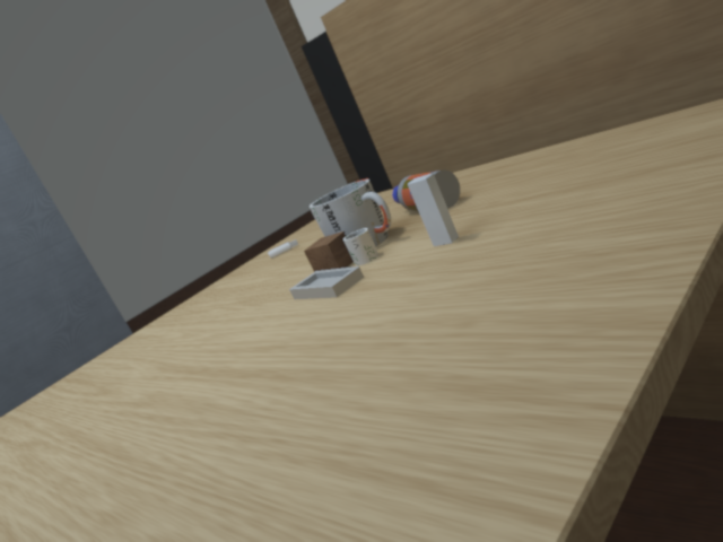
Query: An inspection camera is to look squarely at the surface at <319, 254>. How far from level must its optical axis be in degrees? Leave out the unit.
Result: 1
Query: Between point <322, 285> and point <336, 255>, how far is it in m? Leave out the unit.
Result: 0.081
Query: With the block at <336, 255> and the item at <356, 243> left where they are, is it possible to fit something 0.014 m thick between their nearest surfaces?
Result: No.
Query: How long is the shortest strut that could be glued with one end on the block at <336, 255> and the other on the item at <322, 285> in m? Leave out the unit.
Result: 0.012
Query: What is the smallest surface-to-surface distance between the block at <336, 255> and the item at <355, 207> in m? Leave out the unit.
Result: 0.008
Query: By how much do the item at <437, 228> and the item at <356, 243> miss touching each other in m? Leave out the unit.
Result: 0.094
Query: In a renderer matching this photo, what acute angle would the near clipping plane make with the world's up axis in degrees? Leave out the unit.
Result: 15
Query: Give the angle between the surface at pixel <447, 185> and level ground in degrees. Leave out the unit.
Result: 90
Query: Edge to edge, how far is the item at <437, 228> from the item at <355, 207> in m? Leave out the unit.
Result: 0.091
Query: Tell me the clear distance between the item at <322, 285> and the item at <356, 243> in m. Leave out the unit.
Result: 0.037
